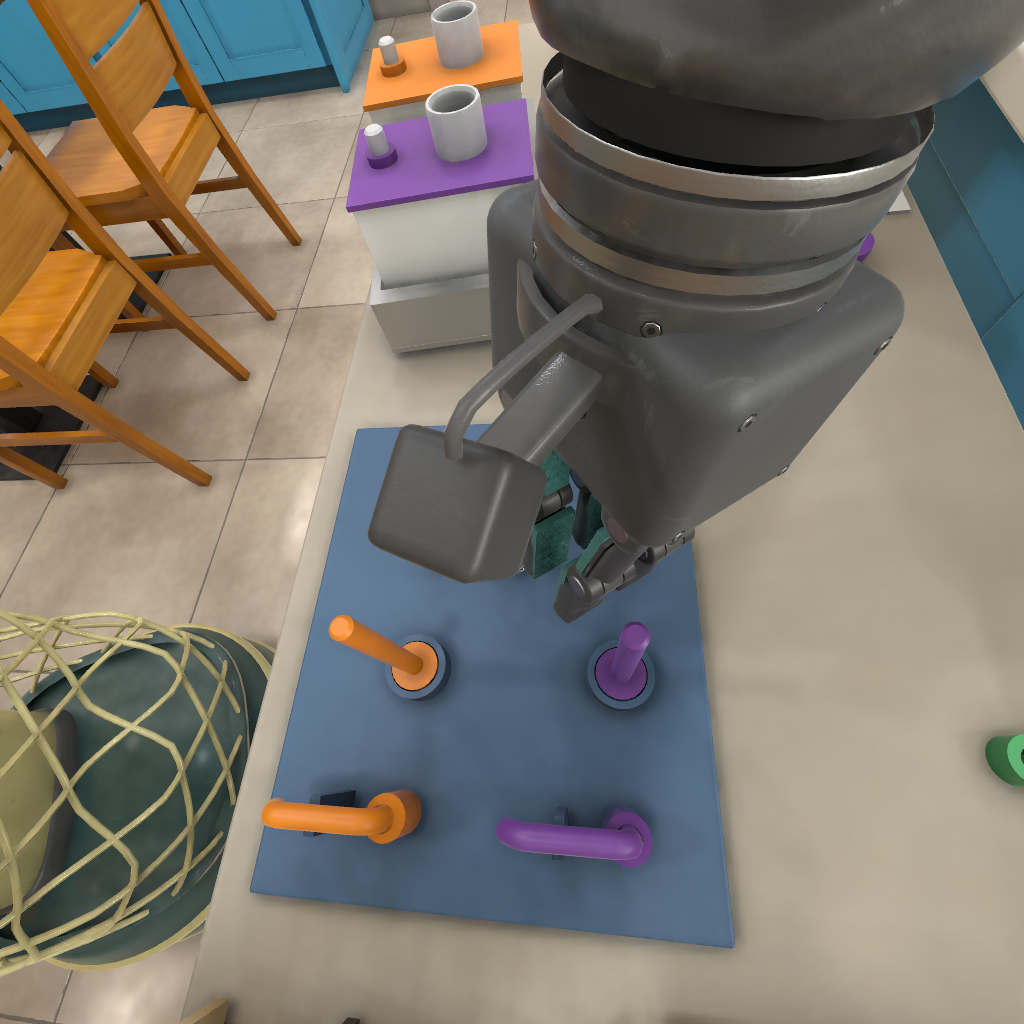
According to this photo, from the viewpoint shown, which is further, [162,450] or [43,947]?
[162,450]

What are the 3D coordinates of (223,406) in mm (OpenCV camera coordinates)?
(-891, -326, 1526)

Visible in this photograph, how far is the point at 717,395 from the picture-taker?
83 millimetres

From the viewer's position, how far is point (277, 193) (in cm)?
201.4

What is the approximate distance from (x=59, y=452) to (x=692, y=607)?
1955mm

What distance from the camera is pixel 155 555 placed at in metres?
1.318

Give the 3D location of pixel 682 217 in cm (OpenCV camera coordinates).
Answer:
(2.5, -4.3, 7.2)

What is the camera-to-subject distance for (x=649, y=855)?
9.03 inches

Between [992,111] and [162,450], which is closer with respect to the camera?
[992,111]

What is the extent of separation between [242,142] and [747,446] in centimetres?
299.6

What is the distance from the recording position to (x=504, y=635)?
0.930 feet

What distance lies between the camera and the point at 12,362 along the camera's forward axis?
958 millimetres

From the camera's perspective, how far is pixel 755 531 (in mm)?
298

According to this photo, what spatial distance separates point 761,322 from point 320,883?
30.0cm

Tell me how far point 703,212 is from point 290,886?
1.040 ft

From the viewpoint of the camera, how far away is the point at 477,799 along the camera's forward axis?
0.817 ft

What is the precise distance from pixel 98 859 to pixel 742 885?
105.0 cm

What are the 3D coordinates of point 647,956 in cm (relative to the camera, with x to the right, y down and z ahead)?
(6.0, 19.8, 22.0)

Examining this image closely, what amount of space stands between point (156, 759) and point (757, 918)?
39.59 inches

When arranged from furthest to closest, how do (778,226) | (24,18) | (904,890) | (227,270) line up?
(24,18), (227,270), (904,890), (778,226)

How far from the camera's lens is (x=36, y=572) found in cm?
134.8

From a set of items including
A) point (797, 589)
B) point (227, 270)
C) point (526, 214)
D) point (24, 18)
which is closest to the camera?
point (526, 214)

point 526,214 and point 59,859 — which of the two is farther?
point 59,859
